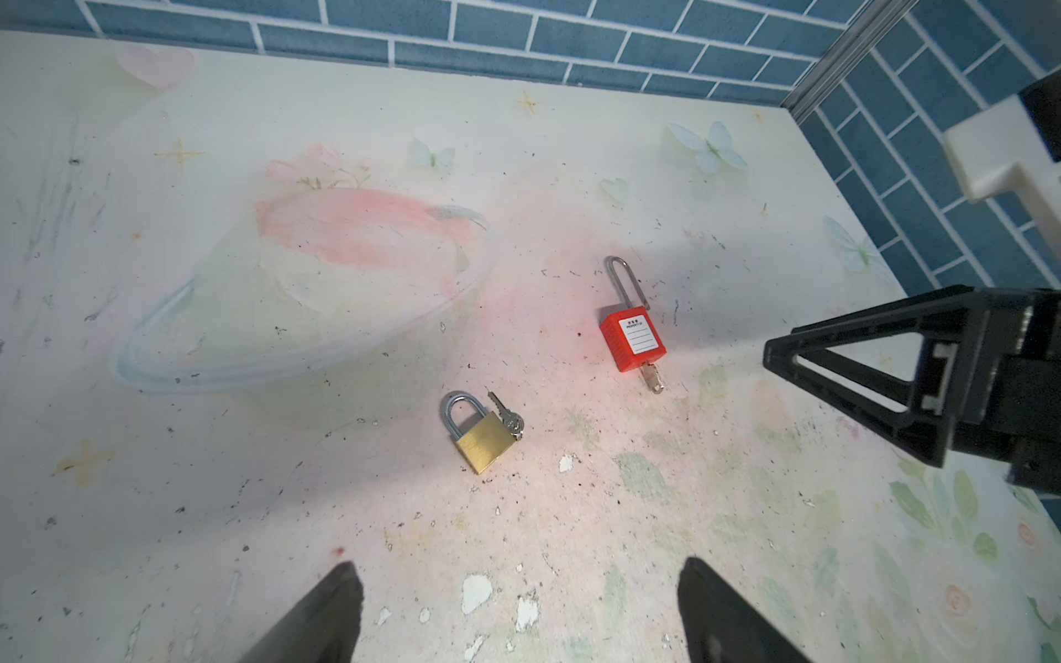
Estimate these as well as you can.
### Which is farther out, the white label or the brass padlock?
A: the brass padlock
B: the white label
B

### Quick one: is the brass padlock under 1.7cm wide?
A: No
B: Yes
A

